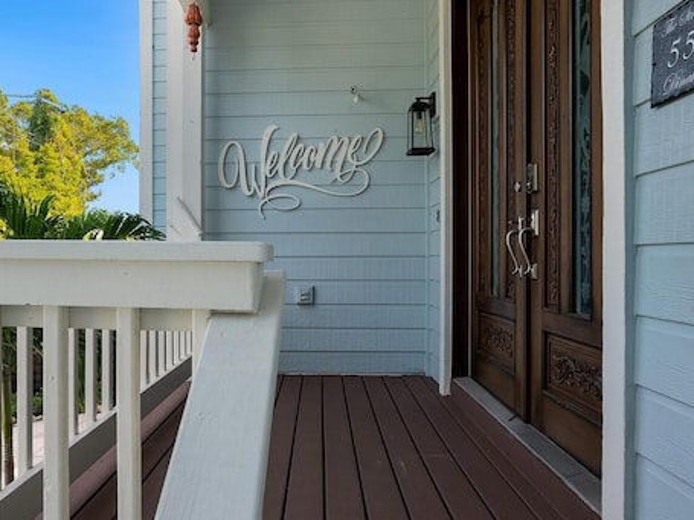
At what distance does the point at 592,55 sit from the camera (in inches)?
64.0

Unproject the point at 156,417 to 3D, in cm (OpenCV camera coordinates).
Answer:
(-93, 77, 233)

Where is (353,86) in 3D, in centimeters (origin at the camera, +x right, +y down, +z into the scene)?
(3, -120, 341)

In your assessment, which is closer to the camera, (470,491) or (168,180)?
(470,491)

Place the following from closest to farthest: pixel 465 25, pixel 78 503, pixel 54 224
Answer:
pixel 78 503 → pixel 54 224 → pixel 465 25

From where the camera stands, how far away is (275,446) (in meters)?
2.08

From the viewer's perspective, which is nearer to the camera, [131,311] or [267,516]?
[131,311]

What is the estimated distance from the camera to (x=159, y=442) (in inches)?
82.4

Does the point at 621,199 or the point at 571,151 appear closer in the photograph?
the point at 621,199

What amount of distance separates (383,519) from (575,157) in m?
1.32

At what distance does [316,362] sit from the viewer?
3426 mm

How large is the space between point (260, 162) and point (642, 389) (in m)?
2.70

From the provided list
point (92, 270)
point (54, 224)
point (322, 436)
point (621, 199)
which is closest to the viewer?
point (92, 270)

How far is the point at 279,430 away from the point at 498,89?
6.32 ft

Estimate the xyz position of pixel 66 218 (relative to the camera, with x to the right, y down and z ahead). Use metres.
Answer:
(-1.17, -0.17, 1.94)

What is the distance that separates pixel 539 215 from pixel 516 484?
976 mm

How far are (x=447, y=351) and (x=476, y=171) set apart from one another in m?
1.03

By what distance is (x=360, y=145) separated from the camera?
341cm

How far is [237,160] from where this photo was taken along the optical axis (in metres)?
3.36

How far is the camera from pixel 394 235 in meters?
3.45

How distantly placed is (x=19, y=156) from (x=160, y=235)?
35.3ft

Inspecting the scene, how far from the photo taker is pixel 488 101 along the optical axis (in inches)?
103

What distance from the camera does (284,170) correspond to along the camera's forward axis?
338 cm
